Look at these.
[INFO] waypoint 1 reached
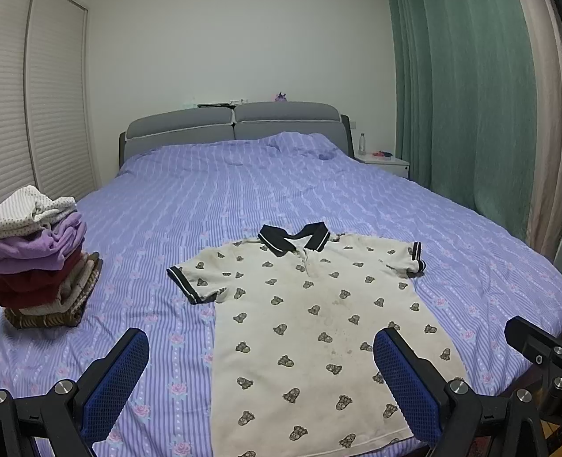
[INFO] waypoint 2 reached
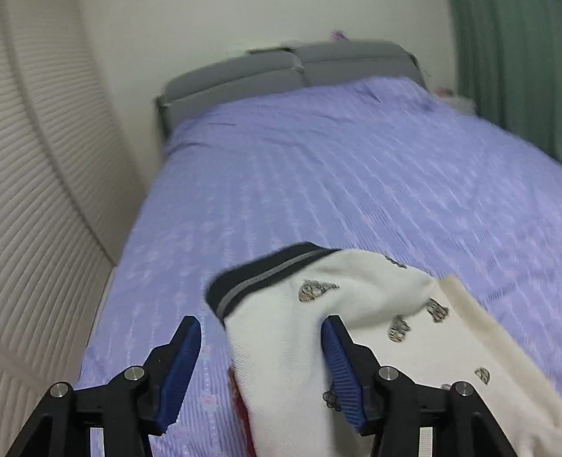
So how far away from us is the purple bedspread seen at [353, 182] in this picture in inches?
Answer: 26.4 inches
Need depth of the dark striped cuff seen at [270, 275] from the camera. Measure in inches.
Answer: 5.8 inches
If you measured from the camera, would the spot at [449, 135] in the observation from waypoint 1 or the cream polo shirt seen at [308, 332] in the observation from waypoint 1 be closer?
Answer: the cream polo shirt seen at [308, 332] in the observation from waypoint 1
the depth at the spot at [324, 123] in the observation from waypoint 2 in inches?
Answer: 42.5 inches
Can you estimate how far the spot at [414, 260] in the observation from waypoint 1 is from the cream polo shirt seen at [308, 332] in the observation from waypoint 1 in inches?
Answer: 10.5 inches
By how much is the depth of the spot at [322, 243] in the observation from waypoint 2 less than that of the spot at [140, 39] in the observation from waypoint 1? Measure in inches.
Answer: 46.1 inches
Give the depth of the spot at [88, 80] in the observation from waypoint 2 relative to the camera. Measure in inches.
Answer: 48.3 inches
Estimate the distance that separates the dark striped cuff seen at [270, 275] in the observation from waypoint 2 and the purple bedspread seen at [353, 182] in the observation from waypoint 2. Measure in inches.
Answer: 22.7 inches
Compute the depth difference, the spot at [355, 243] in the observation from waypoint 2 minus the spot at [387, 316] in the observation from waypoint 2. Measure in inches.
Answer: 14.0 inches
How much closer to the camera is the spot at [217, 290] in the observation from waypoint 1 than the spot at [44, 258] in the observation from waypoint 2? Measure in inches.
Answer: 13.5 inches
